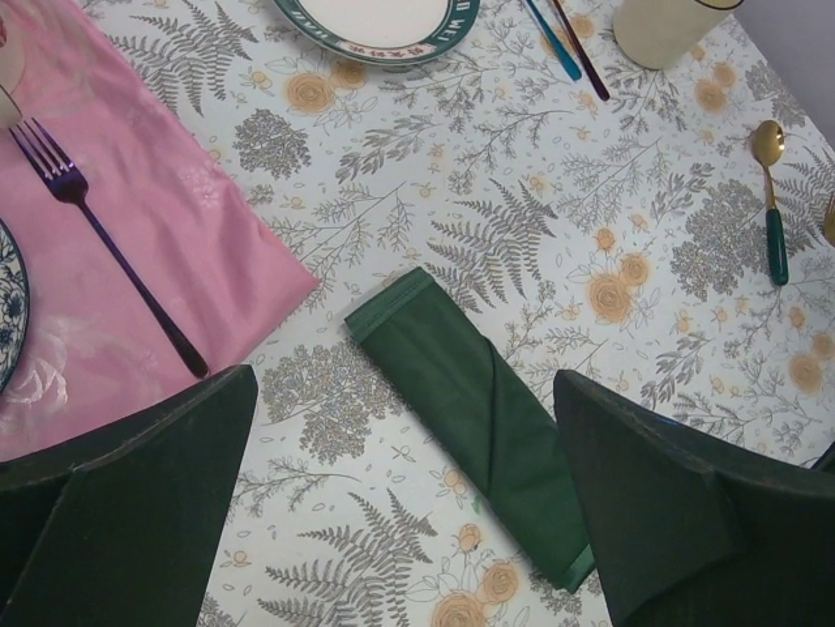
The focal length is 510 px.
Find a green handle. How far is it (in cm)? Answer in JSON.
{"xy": [778, 260], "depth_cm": 50.1}
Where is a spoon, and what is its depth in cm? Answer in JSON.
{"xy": [770, 140], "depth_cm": 52.9}
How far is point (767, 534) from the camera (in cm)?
6.1
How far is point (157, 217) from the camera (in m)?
0.367
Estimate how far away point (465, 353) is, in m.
0.385
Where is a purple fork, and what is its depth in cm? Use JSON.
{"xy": [50, 162], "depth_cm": 35.7}
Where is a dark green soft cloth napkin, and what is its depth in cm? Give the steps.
Position in the image: (445, 369)
Endpoints: (454, 458), (533, 396)
Span in the image = √((533 − 454)² + (458 − 396)²) = 100 px
Real span ≈ 7.6 cm
Depth = focal length × real span ÷ span in the image = 510 × 7.6 ÷ 100 = 38.8 cm
